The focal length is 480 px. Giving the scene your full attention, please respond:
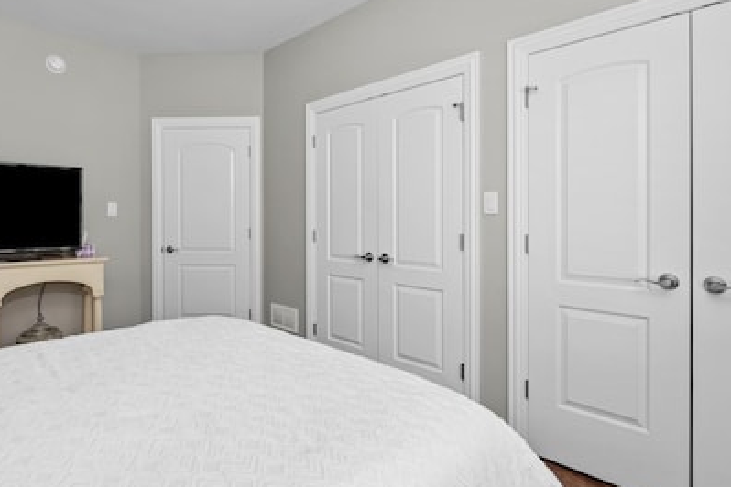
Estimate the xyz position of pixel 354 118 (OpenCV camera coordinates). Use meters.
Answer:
(-0.09, -0.86, 3.25)

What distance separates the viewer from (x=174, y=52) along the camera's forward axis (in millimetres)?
3819

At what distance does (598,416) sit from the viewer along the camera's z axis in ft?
7.57

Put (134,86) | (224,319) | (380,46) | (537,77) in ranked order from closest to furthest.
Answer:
(224,319)
(537,77)
(380,46)
(134,86)

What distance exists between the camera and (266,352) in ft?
5.20

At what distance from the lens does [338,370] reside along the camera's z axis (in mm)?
1438

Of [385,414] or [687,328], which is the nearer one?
[385,414]

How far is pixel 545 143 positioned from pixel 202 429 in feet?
6.55

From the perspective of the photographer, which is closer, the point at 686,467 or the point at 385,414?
the point at 385,414

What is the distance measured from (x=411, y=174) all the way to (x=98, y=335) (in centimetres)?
192

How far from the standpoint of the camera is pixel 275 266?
12.8ft

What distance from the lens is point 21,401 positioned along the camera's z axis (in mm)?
1143

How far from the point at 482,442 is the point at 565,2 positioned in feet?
6.65

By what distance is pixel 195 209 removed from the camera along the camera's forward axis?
3925 mm

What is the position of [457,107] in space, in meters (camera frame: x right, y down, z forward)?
(0.48, -0.76, 2.70)

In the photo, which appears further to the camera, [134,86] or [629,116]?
[134,86]

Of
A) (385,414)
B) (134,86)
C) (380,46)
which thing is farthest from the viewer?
(134,86)

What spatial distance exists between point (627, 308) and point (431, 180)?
116 cm

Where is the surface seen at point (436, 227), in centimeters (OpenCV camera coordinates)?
(39, -10, 285)

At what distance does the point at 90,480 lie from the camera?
2.71 ft

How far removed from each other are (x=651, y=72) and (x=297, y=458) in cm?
204

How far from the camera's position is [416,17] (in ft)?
9.34

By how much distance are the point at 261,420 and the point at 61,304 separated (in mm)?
3193
